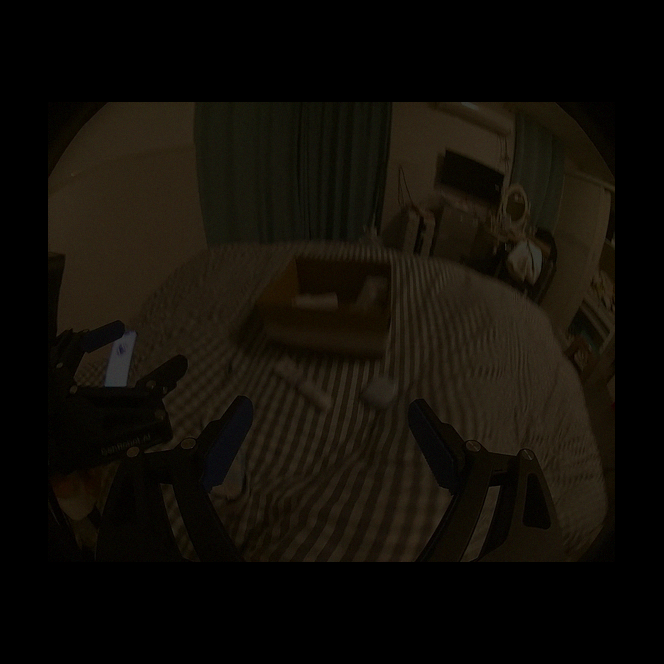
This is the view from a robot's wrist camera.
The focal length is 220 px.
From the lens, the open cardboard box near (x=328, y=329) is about 346 mm away.
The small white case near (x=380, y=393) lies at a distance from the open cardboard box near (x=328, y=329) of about 131 mm.
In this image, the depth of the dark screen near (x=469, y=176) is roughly 1436 mm.
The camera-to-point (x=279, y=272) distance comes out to 577 mm.
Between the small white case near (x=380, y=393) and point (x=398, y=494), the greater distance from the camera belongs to the small white case near (x=380, y=393).
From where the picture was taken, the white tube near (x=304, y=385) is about 331 mm away.
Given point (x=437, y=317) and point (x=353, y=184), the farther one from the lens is point (x=353, y=184).
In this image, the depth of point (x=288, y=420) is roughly 298 mm.
